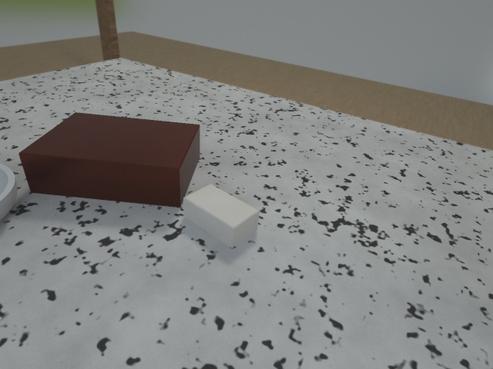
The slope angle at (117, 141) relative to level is 0°.
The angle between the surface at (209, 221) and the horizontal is 90°.
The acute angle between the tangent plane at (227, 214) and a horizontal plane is 0°.
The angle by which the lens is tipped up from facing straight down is 58°.
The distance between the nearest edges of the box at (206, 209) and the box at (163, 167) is 0.011m.
